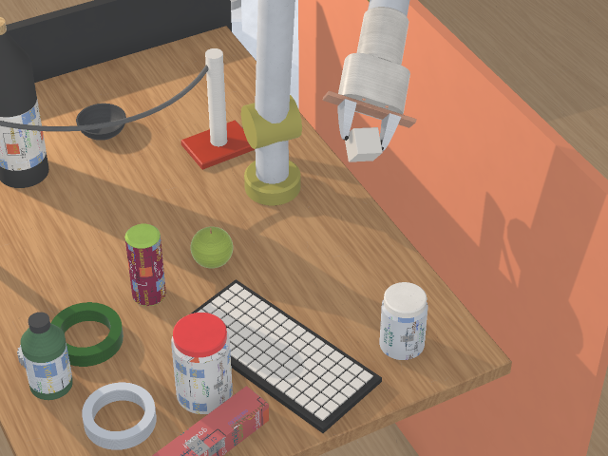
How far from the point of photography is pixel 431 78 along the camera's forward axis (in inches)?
91.12

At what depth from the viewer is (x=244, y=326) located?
2.04 meters

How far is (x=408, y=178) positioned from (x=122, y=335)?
2.412 ft

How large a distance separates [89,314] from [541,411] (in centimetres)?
82.4

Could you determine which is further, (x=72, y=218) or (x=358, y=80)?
(x=72, y=218)

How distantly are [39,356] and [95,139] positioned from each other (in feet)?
1.92

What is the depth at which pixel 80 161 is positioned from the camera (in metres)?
2.35

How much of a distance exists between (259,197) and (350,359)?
38.4cm

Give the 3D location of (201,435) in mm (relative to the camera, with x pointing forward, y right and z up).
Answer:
(1857, -142, -288)

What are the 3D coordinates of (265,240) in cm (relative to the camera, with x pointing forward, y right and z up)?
(220.0, -6.3, -2.1)

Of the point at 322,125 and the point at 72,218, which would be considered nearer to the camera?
the point at 72,218

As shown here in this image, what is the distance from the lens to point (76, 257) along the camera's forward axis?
2170 mm

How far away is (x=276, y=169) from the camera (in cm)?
223.0

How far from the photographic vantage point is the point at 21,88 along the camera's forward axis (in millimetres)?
2163

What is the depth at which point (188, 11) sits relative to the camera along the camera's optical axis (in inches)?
101.62

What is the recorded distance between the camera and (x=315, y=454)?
191.1cm

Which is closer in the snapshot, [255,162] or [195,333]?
[195,333]
